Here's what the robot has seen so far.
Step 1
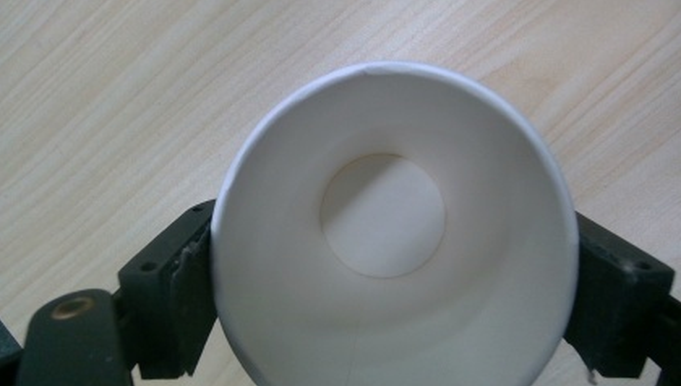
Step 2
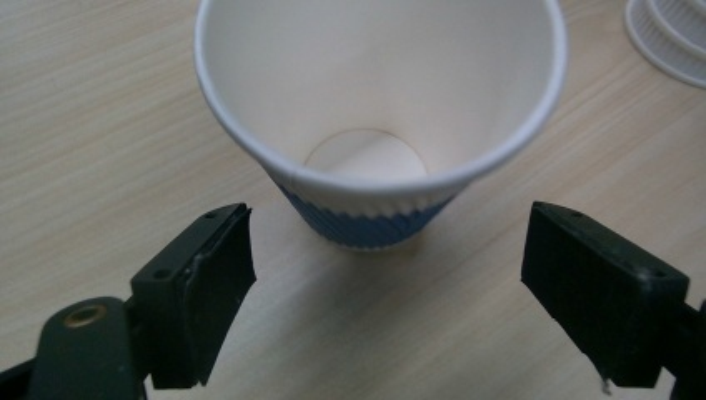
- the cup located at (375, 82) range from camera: 145 millimetres
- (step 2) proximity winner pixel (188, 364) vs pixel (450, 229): pixel (188, 364)
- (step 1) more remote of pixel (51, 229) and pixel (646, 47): pixel (51, 229)
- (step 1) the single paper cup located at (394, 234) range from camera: 157 millimetres
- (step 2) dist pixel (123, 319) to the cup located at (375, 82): 117 millimetres
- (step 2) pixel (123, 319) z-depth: 63 millimetres
